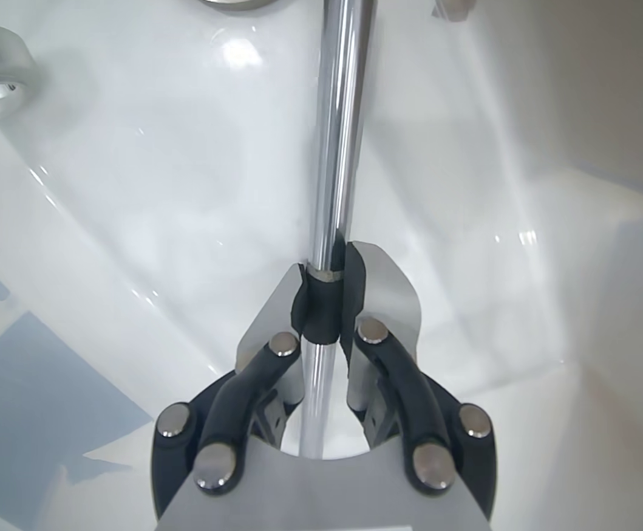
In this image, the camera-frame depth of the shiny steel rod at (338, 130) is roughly 92 millimetres.
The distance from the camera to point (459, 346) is 140 millimetres.
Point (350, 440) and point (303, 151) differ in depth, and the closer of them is point (303, 151).
